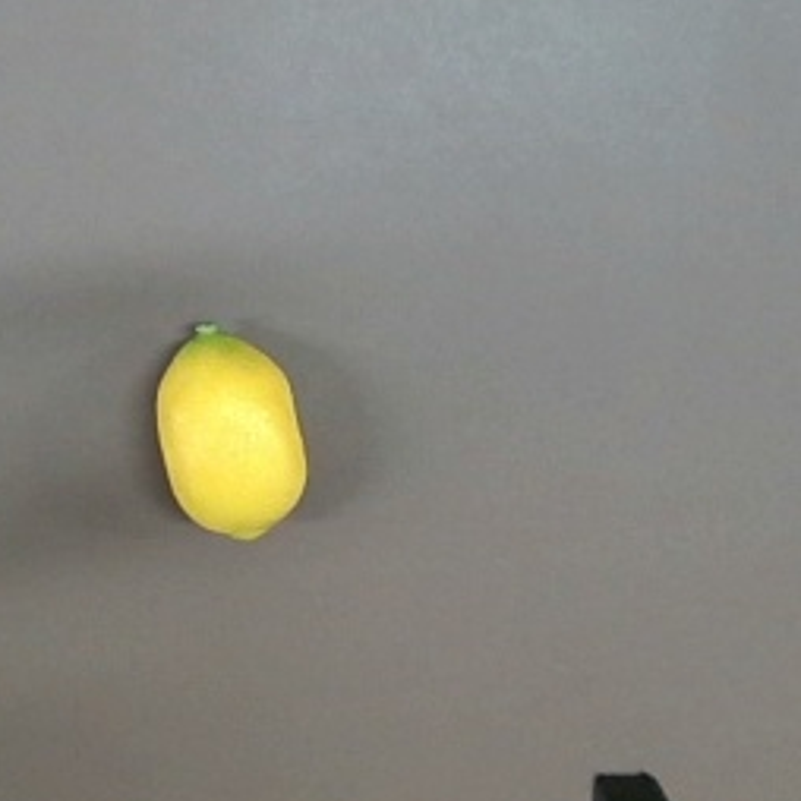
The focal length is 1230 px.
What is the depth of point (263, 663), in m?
0.571
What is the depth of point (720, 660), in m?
0.575
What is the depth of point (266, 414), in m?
0.494
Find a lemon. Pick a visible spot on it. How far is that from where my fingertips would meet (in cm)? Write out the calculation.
Where the fingertips would meet: pixel (236, 793), depth ≈ 16.4 cm
Lemon: pixel (234, 455), depth ≈ 49.3 cm
Forward = object depth - fingertip depth = 49.3 - 16.4 = 32.9 cm
Right of the fingertips ≈ -2.2 cm
Down from the fingertips ≈ -1.7 cm
Straight-line distance = sqrt(forward^2 + right^2 + down^2) = sqrt(32.9^2 + (-2.2)^2 + (-1.7)^2) = 33.0 cm
